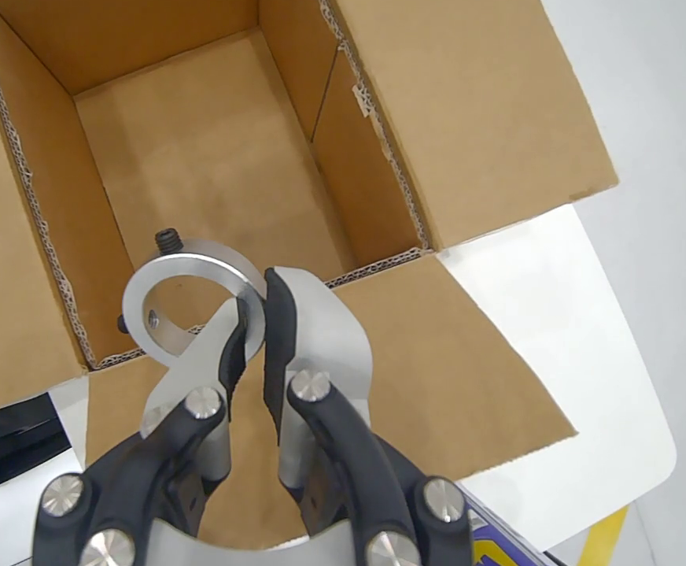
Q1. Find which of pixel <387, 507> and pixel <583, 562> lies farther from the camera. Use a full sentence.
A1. Given pixel <387, 507> and pixel <583, 562>, the farther one from the lens is pixel <583, 562>.

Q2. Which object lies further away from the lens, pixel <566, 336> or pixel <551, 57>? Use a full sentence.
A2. In terms of distance to the camera, between pixel <566, 336> and pixel <551, 57> the larger belongs to pixel <566, 336>.

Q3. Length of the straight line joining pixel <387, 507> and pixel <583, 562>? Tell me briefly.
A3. The 3D distance between pixel <387, 507> and pixel <583, 562> comes to 142.7 cm.

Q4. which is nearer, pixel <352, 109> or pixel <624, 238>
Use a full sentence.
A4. Comparing pixel <352, 109> with pixel <624, 238>, the nearer to the camera is pixel <352, 109>.

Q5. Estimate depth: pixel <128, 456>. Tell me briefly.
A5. Pixel <128, 456> lies at roughly 6.7 cm from the camera.

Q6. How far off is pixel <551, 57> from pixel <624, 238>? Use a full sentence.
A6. Taking depth into account, pixel <624, 238> and pixel <551, 57> are 125.3 cm apart.

